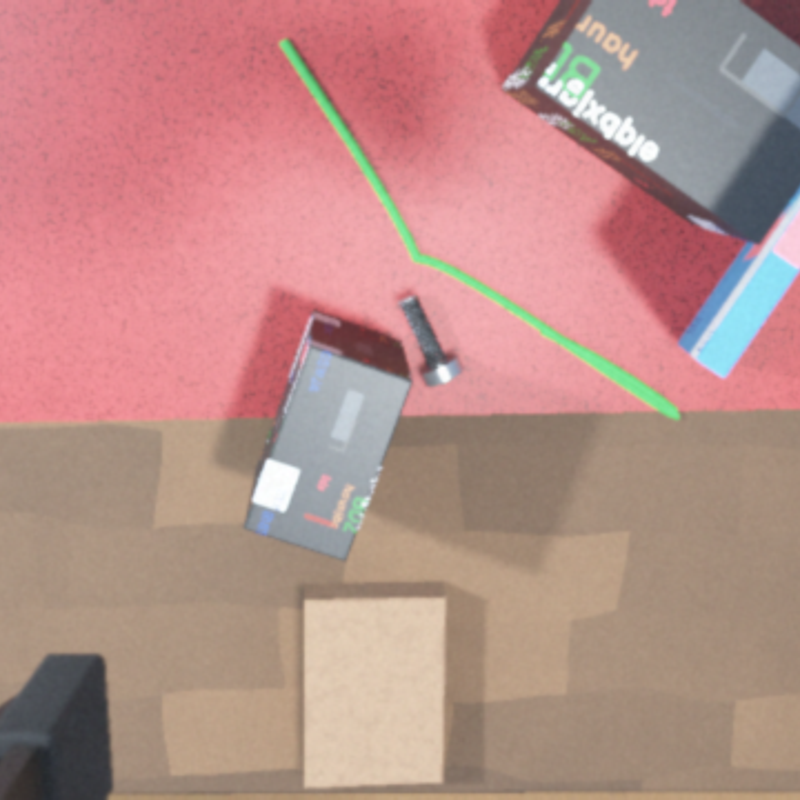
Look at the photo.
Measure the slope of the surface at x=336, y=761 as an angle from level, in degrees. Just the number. 0
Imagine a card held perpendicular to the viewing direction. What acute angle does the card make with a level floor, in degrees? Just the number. 12
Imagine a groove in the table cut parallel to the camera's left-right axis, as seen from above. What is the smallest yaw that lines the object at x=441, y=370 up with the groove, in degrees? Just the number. 65
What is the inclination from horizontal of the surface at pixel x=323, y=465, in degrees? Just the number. 0
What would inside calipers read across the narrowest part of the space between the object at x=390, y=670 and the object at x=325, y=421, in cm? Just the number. 3.3
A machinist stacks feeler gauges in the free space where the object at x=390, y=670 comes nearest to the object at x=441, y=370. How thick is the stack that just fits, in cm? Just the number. 7.4
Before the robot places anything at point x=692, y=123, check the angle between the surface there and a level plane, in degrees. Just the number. 0
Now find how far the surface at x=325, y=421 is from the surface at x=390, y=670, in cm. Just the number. 12.1
